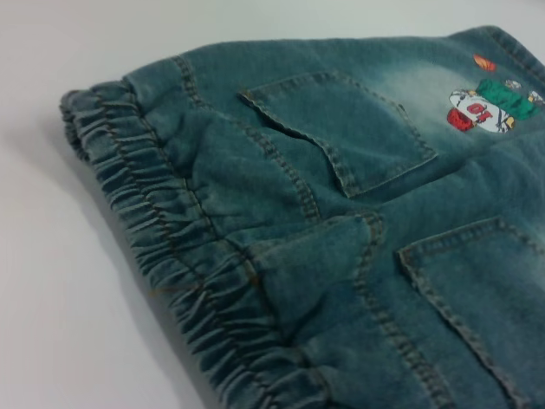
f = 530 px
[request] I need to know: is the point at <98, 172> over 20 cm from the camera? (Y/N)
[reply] Y
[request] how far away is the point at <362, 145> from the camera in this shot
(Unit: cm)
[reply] 37.5 cm
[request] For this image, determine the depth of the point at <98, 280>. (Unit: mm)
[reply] 234 mm
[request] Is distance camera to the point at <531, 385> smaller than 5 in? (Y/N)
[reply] N
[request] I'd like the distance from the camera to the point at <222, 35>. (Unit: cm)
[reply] 41.7 cm
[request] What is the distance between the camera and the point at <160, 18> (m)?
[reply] 0.402 m
